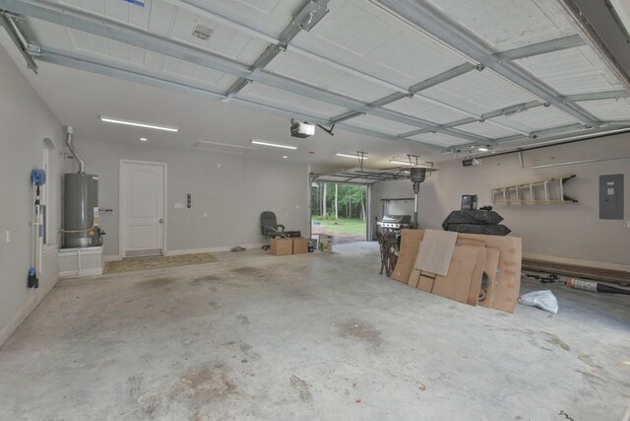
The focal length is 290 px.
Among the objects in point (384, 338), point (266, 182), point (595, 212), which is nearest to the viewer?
point (384, 338)

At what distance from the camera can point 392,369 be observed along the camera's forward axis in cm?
226

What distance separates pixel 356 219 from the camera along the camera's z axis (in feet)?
85.5

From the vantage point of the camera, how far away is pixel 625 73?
2305 millimetres

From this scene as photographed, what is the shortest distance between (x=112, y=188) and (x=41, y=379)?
5.07m

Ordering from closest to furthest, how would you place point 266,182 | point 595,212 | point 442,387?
point 442,387 → point 595,212 → point 266,182

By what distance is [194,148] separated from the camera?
22.3 feet

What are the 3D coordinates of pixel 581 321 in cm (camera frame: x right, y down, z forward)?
(304, 127, 325)

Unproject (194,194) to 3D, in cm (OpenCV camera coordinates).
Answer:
(-306, -40, 723)

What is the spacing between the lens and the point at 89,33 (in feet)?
6.40

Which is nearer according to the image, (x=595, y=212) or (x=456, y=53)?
(x=456, y=53)

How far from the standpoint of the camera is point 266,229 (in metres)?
8.01

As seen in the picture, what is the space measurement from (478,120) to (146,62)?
3.86 m

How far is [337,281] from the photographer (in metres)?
4.89

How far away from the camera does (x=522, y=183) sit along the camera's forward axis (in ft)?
21.5

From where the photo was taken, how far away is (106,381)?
81.3 inches

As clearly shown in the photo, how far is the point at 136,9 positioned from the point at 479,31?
226 cm

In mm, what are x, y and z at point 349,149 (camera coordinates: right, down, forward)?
(788, -1376, 6426)

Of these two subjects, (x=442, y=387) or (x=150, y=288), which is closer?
(x=442, y=387)

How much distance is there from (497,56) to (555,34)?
1.22 feet

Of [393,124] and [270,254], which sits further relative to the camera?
[270,254]

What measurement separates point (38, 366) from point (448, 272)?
462cm

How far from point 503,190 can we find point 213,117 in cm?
665
